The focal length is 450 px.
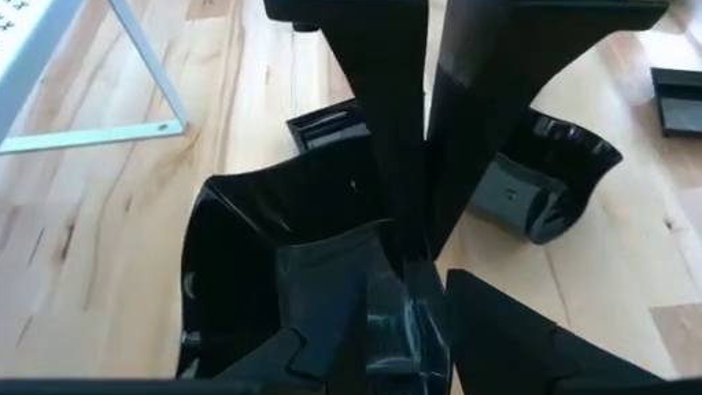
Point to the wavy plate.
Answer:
(298, 287)

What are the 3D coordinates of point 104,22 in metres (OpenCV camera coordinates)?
(-0.248, -0.176, 0.462)

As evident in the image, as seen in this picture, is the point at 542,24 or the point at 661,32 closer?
the point at 542,24

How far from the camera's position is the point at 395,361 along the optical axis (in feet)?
0.350

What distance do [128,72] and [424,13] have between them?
0.396 metres

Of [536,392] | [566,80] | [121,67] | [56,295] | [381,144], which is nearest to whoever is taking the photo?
[536,392]

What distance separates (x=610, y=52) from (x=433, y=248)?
32.6 centimetres

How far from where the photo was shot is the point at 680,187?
0.886 ft

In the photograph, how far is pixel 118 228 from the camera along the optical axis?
0.985 ft

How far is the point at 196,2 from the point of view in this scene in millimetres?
469

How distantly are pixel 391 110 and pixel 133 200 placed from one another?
10.57 inches

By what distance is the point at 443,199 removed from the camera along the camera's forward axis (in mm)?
113

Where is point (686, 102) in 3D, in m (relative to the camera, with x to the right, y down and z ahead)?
(0.235, -0.067, 0.301)

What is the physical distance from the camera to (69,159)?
34.5cm

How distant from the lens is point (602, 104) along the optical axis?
320 mm

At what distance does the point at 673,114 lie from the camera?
0.972ft

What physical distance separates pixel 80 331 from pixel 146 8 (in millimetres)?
348

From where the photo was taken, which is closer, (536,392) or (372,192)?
(536,392)
